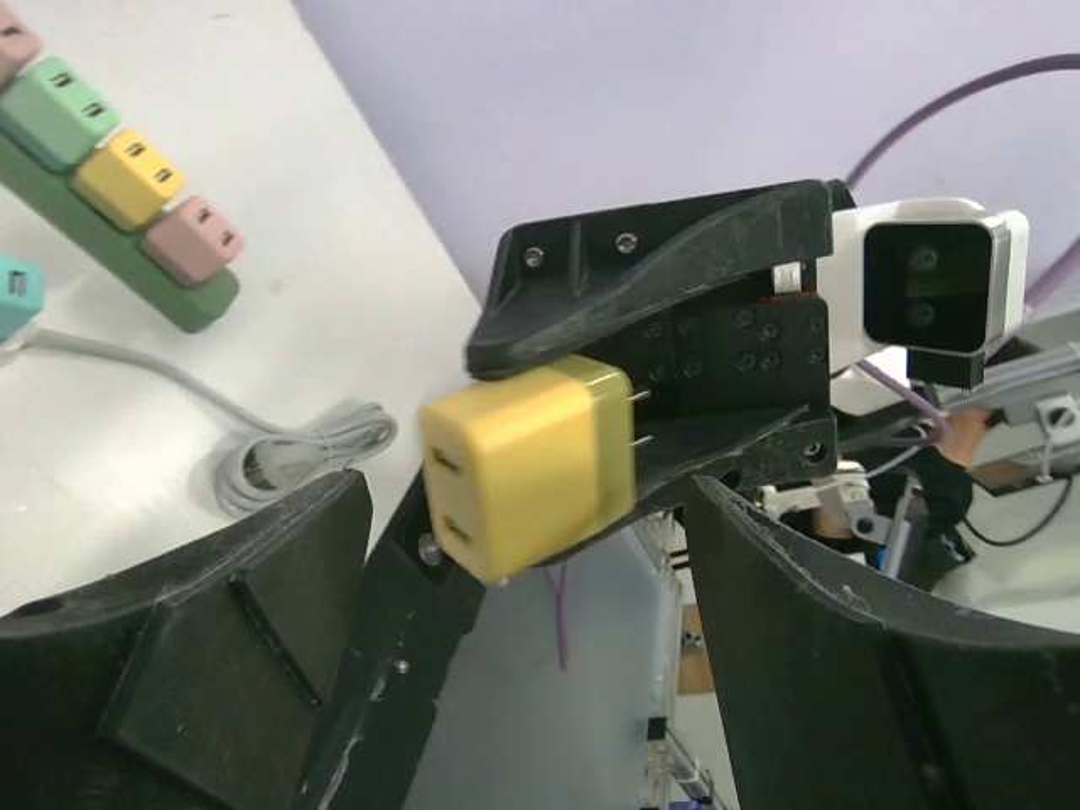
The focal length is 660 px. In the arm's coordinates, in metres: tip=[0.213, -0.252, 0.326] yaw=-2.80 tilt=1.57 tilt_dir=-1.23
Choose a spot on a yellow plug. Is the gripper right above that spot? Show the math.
Yellow plug: at (527, 451)
Going straight down, the gripper lands at: (527, 482)
Error right in the image: about -0.009 m
Error up in the image: about 0.001 m
Image right, in the arm's axes = (cos(yaw), sin(yaw)) = (cos(-2.80), sin(-2.80)) = (-0.942, -0.335)
Image up, in the arm's axes = (-sin(yaw), cos(yaw)) = (0.335, -0.942)
Move = error right * image right + error up * image up = -0.009 * (-0.942, -0.335) + 0.001 * (0.335, -0.942) = (0.009, 0.002) m
New position = tip + move = (0.213, -0.252) + (0.009, 0.002) = (0.222, -0.250) m
Length of the move = sqrt(0.009^2 + 0.002^2) = 0.009 m
Lined up (within 0.02 m)? 0.009 < 0.02, so yes
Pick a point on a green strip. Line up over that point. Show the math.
Green strip: at (193, 307)
Going straight down, the gripper lands at: (527, 482)
Error right in the image: about 0.019 m (measured parallel to the ground, though from here the point appears left of the landing spot)
Error up in the image: about 0.242 m
Image right, in the arm's axes = (cos(yaw), sin(yaw)) = (cos(-2.80), sin(-2.80)) = (-0.942, -0.335)
Image up, in the arm's axes = (-sin(yaw), cos(yaw)) = (0.335, -0.942)
Move = error right * image right + error up * image up = 0.019 * (-0.942, -0.335) + 0.242 * (0.335, -0.942) = (0.063, -0.234) m
New position = tip + move = (0.213, -0.252) + (0.063, -0.234) = (0.276, -0.486) m
Length of the move = sqrt(0.063^2 + (-0.234)^2) = 0.242 m
Lined up already (within 0.02 m)? 0.242 >= 0.02, so no
